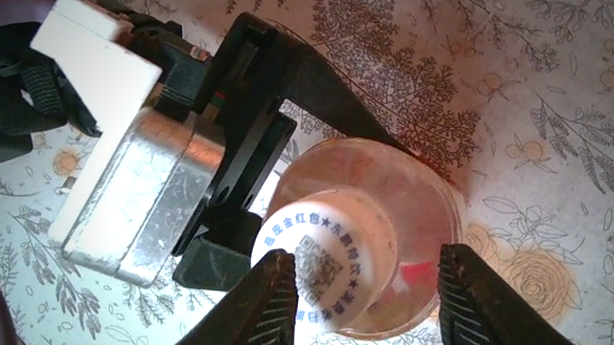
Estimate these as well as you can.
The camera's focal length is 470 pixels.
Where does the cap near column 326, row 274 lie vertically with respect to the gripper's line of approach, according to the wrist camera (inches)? Down by 0.2 inches.
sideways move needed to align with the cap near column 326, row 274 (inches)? Left by 0.3 inches.
